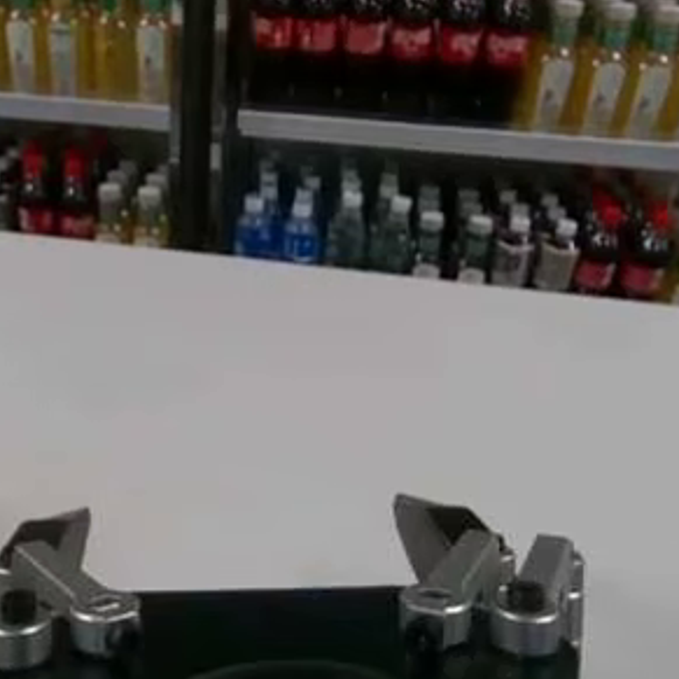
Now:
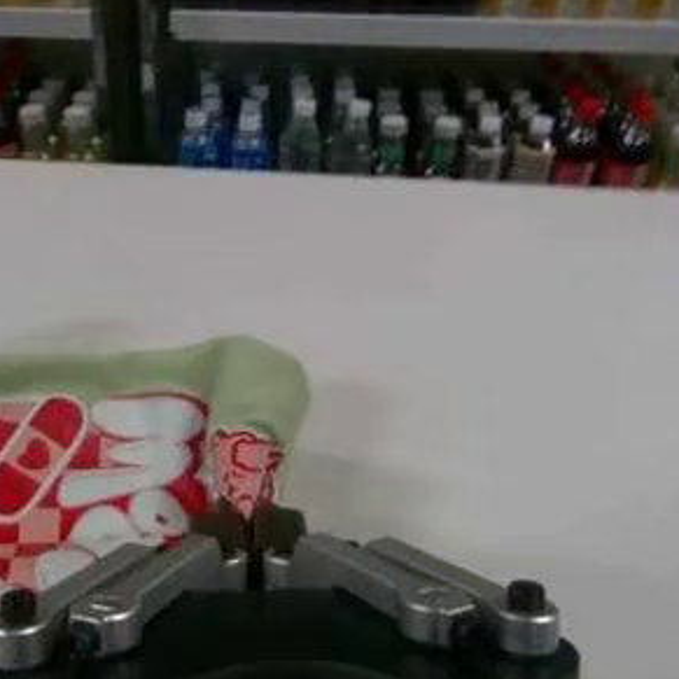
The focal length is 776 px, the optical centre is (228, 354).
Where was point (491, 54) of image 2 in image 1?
[523, 163]
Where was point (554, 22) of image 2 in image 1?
[580, 139]
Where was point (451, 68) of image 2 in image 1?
[488, 171]
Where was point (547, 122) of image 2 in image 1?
[572, 226]
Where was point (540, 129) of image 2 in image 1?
[565, 231]
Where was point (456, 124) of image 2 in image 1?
[489, 222]
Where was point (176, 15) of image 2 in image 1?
[242, 114]
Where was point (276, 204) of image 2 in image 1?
[320, 293]
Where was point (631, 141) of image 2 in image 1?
[650, 246]
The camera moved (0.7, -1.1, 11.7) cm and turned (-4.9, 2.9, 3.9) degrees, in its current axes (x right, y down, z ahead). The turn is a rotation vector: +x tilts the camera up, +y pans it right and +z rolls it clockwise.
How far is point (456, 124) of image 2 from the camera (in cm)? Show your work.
Same point in image 1: (489, 222)
Lens distortion: small
With the camera's turn undone = (489, 222) rotated by (4.9, -2.9, -3.9) degrees = (439, 139)
Disparity in x = 439 - 456 = -17 px
Pixels from centre = 439 - 228 = 211 px
Depth = (focal length * move right - pixels from centre * move ahead) / disparity = (776 * 0.7 - 211 * 11.7) / (-17) = (543.2 - 2468.7) / (-17) = -1925.5 / (-17) = 113.3 cm
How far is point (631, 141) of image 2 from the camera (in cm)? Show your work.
Same point in image 1: (650, 246)
Lens distortion: small
With the camera's turn undone = (650, 246) rotated by (4.9, -2.9, -3.9) degrees = (597, 154)
Disparity in x = 597 - 631 = -34 px
Pixels from centre = 597 - 228 = 369 px
Depth = (focal length * move right - pixels from centre * move ahead) / disparity = (776 * 0.7 - 369 * 11.7) / (-34) = (543.2 - 4317.3) / (-34) = -3774.1 / (-34) = 111.0 cm
